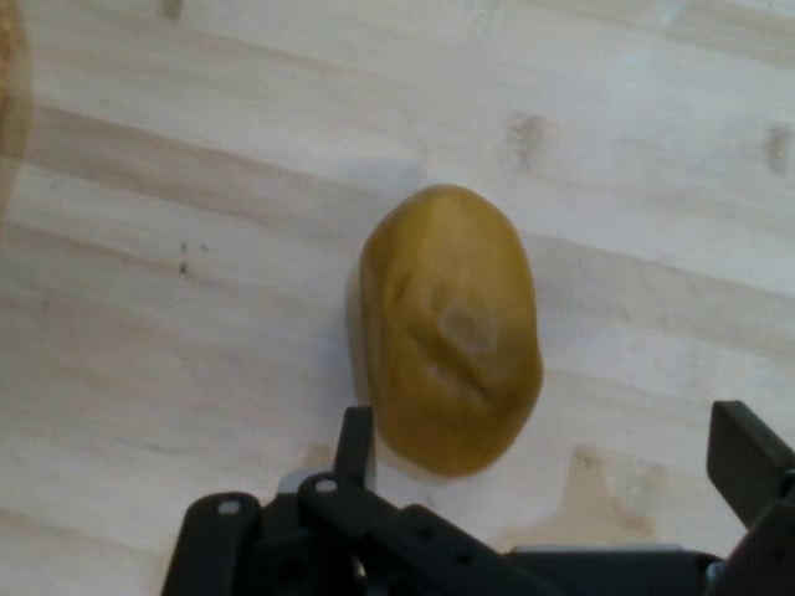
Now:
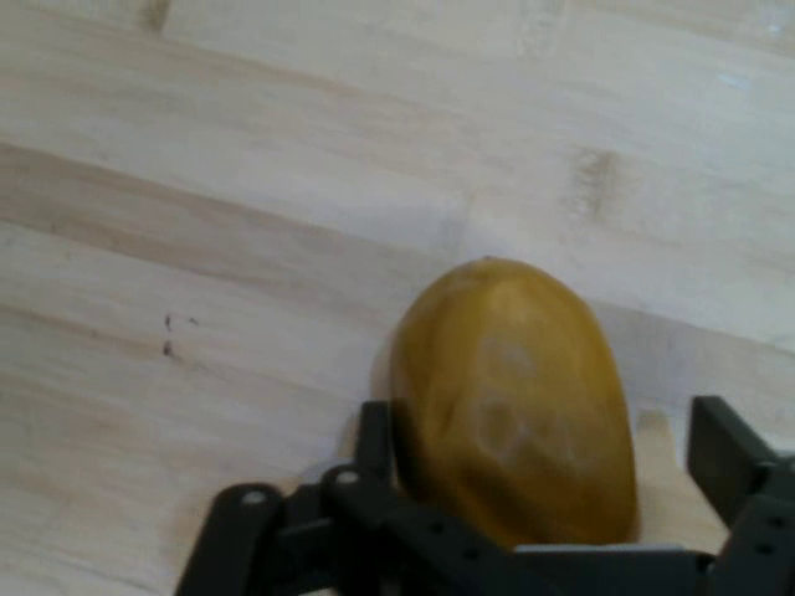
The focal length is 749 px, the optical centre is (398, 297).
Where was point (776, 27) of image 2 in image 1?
[669, 19]
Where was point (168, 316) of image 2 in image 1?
[184, 243]
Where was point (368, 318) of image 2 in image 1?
[344, 245]
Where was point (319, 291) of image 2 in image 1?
[305, 224]
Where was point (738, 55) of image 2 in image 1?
[638, 41]
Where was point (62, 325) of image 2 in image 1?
[99, 250]
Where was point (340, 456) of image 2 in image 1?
[323, 349]
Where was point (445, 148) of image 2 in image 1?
[405, 113]
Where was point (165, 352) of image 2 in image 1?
[182, 270]
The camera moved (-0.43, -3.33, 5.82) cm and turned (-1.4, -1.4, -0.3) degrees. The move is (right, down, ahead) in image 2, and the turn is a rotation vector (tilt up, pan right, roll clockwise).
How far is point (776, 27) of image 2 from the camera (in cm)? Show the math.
Match in image 1: (669, 19)
Lens distortion: small
With the camera's turn undone = (669, 19) rotated by (1.4, 1.4, 0.3) degrees = (694, -3)
Parallax in x = 694 - 776 = -82 px
Pixels from centre = 694 - 398 = 296 px
Depth = (focal length * move right - pixels from centre * move ahead) / parallax = (749 * (-0.43) - 296 * 5.82) / (-82) = (-322.07 - 1722.72) / (-82) = -2044.79 / (-82) = 24.9 cm
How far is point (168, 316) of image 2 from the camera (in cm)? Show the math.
Match in image 1: (184, 243)
Lens distortion: small
With the camera's turn undone = (184, 243) rotated by (1.4, 1.4, 0.3) degrees = (204, 224)
Parallax in y = 224 - 316 = -92 px
Pixels from centre = 224 - 297 = -73 px
Depth = (focal length * move down - pixels from centre * move ahead) / parallax = (749 * (-3.33) - (-73) * 5.82) / (-92) = (-2494.17 - (-424.86)) / (-92) = -2069.31 / (-92) = 22.5 cm
